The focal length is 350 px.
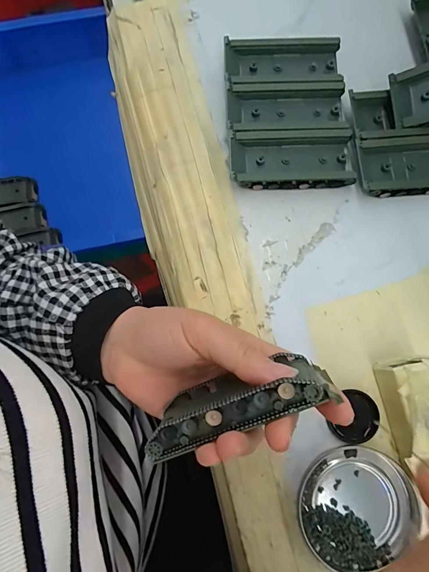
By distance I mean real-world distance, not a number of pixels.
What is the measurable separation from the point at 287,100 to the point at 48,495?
12.62 inches

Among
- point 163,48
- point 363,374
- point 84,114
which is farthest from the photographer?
point 84,114

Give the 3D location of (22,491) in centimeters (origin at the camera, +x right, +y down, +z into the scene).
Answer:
(-9.1, 9.7, 16.6)

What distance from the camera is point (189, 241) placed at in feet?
0.903

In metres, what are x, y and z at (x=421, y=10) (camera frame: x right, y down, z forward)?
(0.183, -0.243, 0.309)

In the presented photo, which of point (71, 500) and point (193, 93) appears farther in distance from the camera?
point (193, 93)

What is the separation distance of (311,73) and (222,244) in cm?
16.8

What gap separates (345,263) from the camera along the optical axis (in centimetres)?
27.7

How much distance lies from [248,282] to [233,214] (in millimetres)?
57

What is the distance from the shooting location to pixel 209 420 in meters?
0.170

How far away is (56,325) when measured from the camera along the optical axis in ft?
0.748

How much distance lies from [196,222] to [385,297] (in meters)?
0.158

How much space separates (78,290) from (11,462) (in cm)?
10.6

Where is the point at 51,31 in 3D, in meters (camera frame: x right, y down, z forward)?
(-0.245, -0.381, 0.524)

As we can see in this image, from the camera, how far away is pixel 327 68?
0.299 meters

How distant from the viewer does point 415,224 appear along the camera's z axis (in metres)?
0.282

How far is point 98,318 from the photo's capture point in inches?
9.72

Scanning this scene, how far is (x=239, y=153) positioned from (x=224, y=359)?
176 mm

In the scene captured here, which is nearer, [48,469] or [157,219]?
[48,469]

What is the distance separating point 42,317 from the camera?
228 millimetres

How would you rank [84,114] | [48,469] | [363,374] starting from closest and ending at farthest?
[48,469] → [363,374] → [84,114]

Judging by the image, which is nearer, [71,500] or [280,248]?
[71,500]

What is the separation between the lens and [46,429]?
0.595 feet
